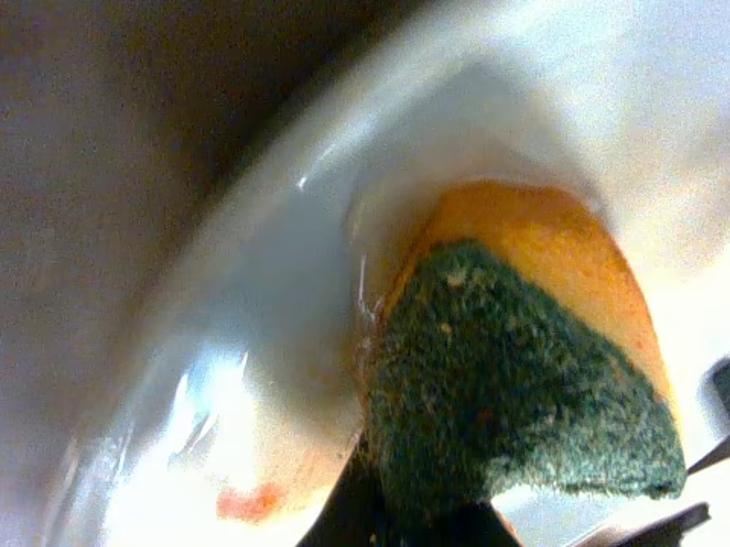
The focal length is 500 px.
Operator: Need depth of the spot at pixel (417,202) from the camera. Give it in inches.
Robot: 3.0 in
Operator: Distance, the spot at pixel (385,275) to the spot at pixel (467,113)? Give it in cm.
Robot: 2.8 cm
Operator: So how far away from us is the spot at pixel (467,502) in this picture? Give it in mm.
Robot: 62 mm
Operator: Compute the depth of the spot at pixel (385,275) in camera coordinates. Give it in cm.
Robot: 8.1 cm
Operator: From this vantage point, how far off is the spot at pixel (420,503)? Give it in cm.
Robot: 6.2 cm
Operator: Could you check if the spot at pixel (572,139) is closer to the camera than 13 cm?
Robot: yes
